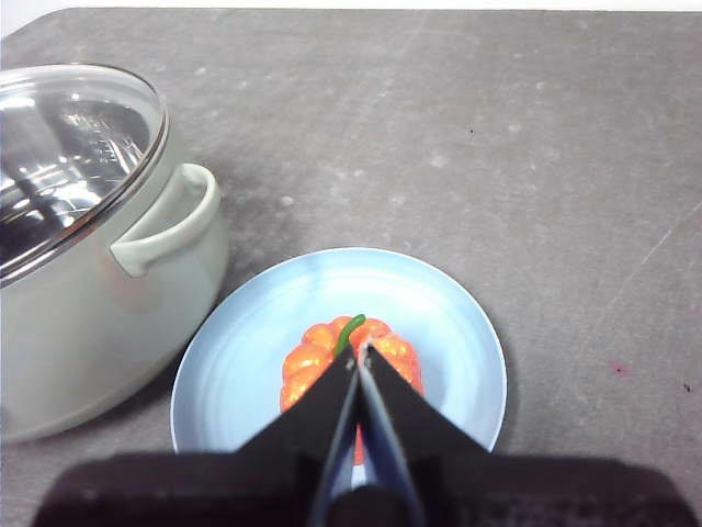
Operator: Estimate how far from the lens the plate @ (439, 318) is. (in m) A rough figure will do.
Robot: 0.34 metres
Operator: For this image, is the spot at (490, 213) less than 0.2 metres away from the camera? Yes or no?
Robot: No
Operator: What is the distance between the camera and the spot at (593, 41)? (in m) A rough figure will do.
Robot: 0.58 metres
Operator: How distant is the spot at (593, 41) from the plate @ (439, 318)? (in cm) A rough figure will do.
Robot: 44 centimetres
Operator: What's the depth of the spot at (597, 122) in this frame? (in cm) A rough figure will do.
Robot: 47 centimetres
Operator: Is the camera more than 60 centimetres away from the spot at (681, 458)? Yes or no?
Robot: No
